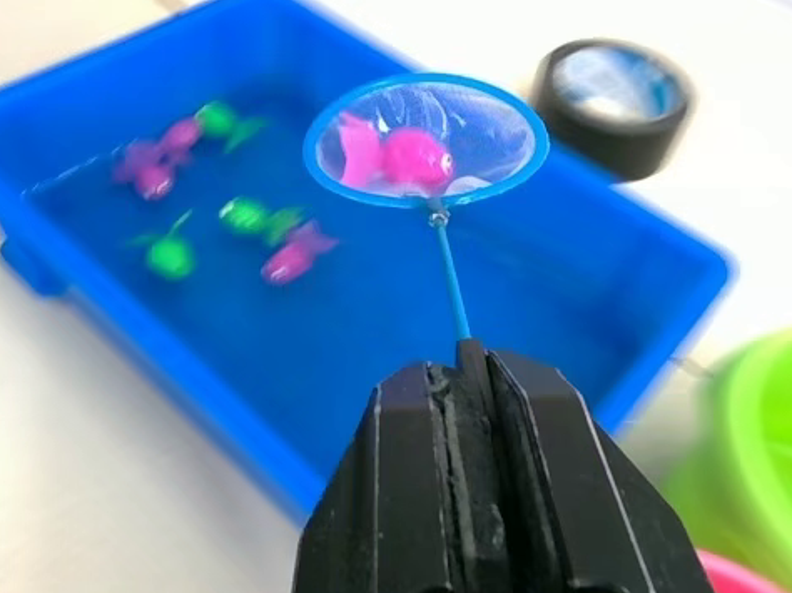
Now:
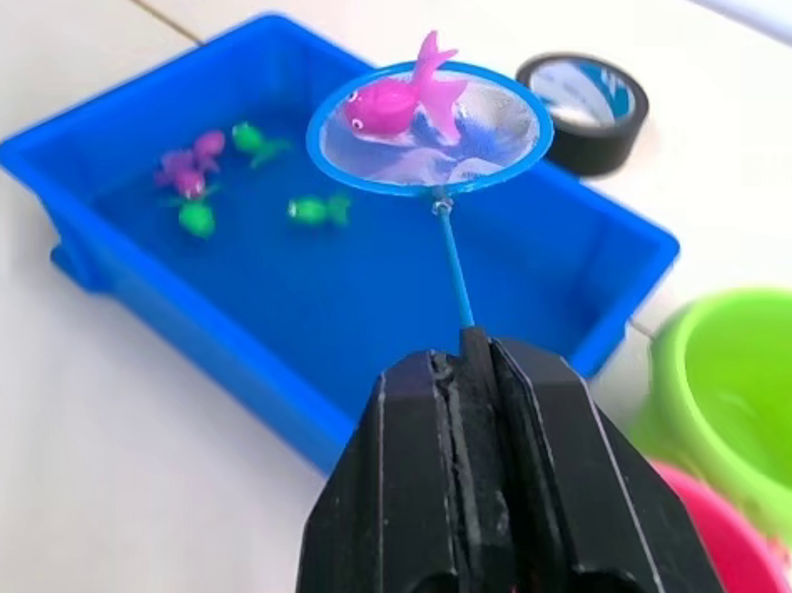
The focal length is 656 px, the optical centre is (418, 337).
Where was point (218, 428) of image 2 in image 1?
[171, 467]
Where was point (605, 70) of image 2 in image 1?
[645, 60]
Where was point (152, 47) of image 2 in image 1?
[139, 22]
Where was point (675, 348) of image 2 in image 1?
[731, 394]
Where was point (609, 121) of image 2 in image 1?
[648, 116]
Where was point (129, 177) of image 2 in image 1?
[89, 165]
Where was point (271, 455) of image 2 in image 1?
[231, 503]
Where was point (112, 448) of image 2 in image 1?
[44, 487]
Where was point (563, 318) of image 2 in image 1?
[591, 347]
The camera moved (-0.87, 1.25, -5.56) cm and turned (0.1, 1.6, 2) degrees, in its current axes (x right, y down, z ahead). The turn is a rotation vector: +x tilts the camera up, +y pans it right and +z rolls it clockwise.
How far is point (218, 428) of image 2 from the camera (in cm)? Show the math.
Same point in image 1: (171, 467)
Lens distortion: small
With the camera's turn undone = (171, 467) rotated by (-0.1, -1.6, -2) degrees = (155, 479)
Shift in x = 155 − 218 = -63 px
Pixels from centre = 155 − 418 = -263 px
Depth = (focal length × move right − pixels from centre × move ahead) / shift = (656 × (-0.87) − (-263) × (-5.56)) / (-63) = (-570.72 − 1462.28) / (-63) = -2033 / (-63) = 32.3 cm
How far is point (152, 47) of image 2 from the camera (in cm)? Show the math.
Same point in image 1: (139, 22)
Lens distortion: small
With the camera's turn undone = (139, 22) rotated by (-0.1, -1.6, -2) degrees = (106, 30)
Shift in x = 106 − 152 = -46 px
Pixels from centre = 106 − 418 = -312 px
Depth = (focal length × move right − pixels from centre × move ahead) / shift = (656 × (-0.87) − (-312) × (-5.56)) / (-46) = (-570.72 − 1734.72) / (-46) = -2305.44 / (-46) = 50.1 cm
